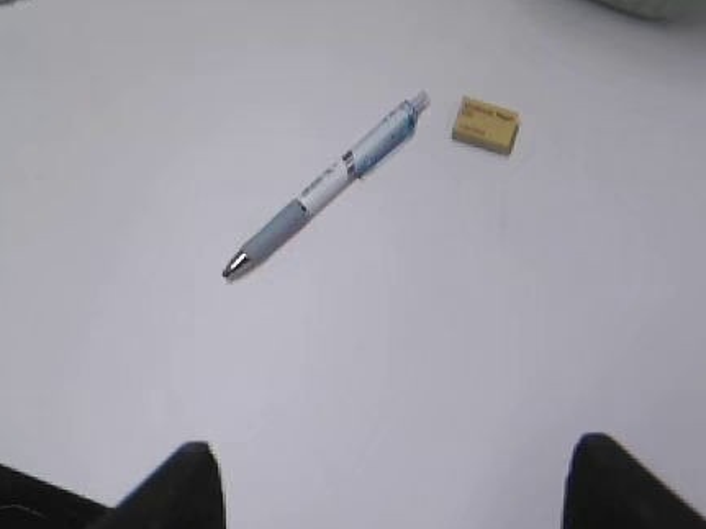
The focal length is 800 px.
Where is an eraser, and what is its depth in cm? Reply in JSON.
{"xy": [482, 125], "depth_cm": 42.6}
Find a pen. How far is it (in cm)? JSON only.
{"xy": [395, 126], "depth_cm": 42.5}
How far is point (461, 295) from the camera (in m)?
0.42
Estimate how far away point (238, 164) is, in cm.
42.4
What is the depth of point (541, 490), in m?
0.41
